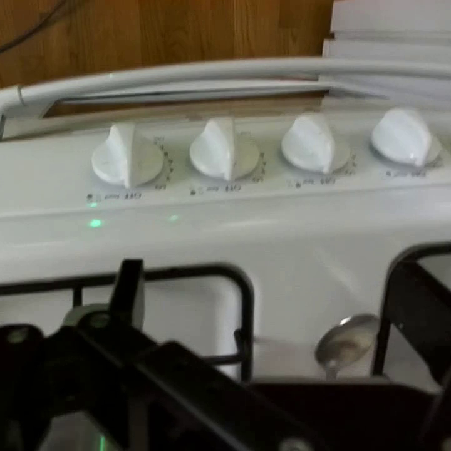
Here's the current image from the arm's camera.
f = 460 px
Consider the metal spoon located at x=346, y=342. Is the oven handle located at x=112, y=86 to its right or its left in the image? Format: JSON

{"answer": "left"}

In the image, to move the metal spoon located at x=346, y=342 to the oven handle located at x=112, y=86, is the direction down or up? Format: JSON

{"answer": "up"}

